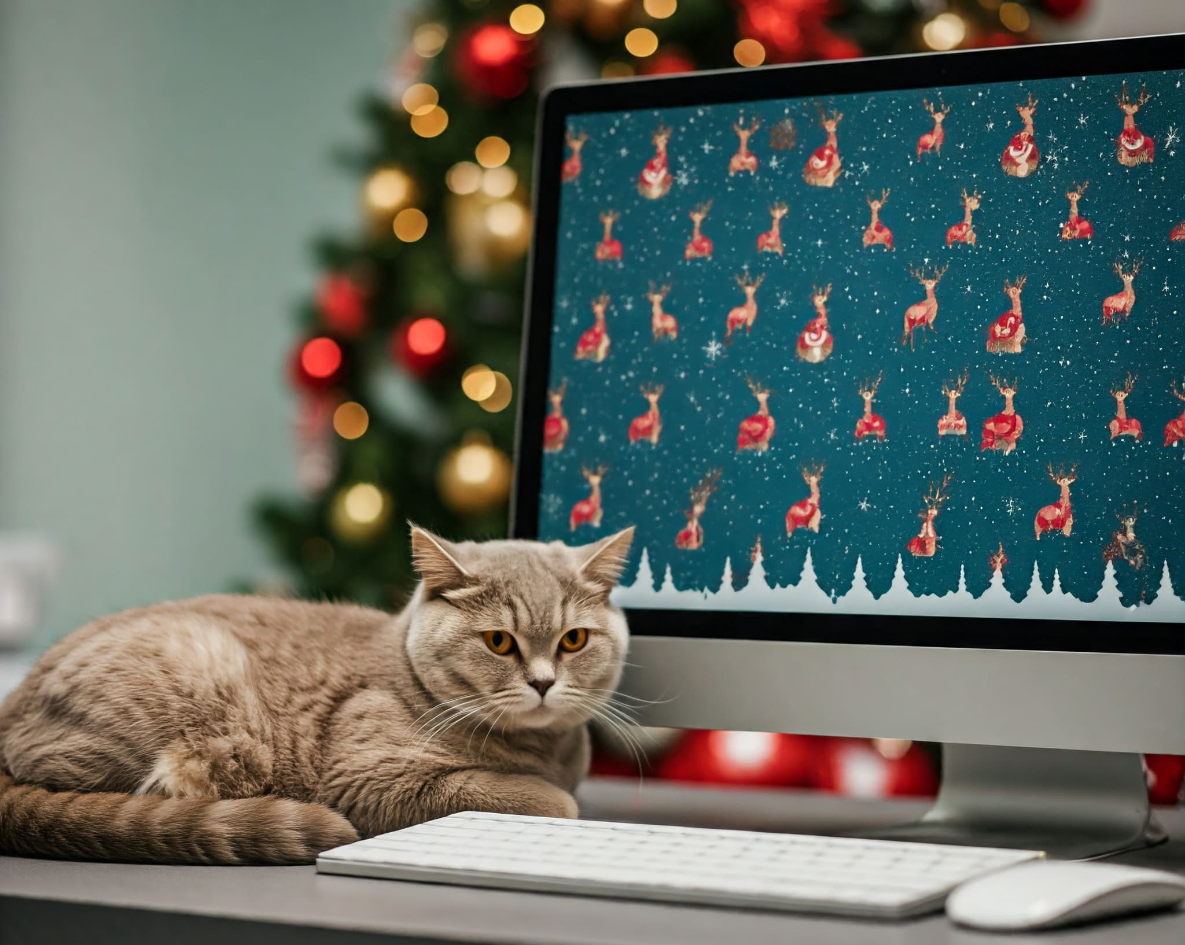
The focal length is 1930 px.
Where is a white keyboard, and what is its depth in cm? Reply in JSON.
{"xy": [672, 864], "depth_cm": 72.5}
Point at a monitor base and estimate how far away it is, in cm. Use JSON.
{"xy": [1037, 802], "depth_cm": 91.3}
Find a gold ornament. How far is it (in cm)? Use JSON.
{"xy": [474, 476], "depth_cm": 163.7}
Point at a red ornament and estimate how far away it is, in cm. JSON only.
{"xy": [493, 61], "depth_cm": 167.2}
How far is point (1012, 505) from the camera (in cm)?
87.2
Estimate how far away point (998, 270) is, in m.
0.89
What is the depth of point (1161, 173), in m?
0.87
